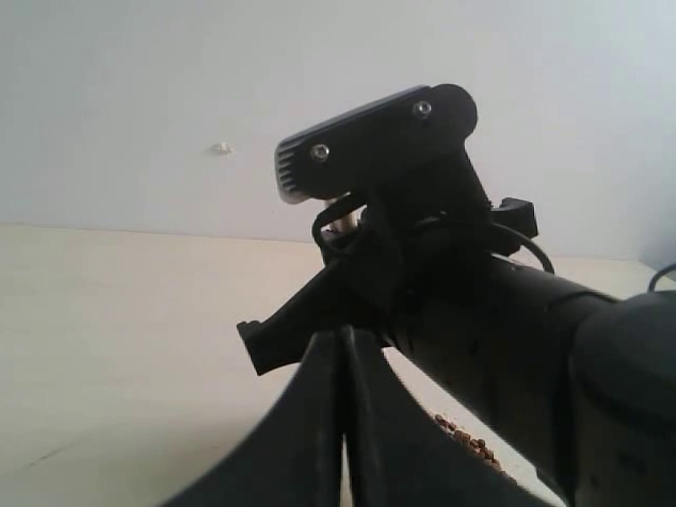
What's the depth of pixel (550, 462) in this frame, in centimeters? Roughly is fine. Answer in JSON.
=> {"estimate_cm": 17}
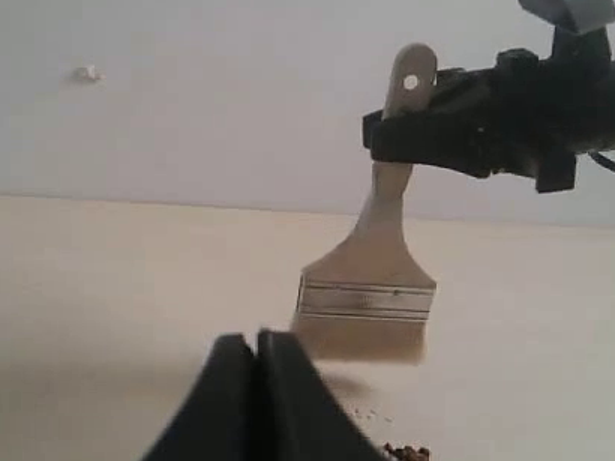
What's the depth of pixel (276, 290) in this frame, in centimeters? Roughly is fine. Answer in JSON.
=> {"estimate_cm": 66}
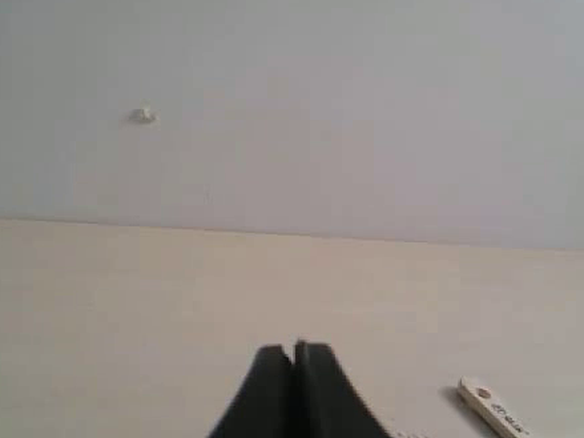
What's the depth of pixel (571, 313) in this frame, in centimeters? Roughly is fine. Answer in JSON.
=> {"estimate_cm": 77}
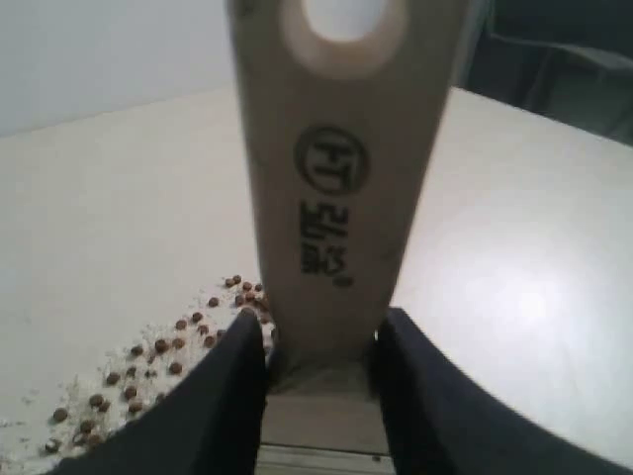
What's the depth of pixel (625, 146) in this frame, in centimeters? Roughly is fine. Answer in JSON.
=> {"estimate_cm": 76}
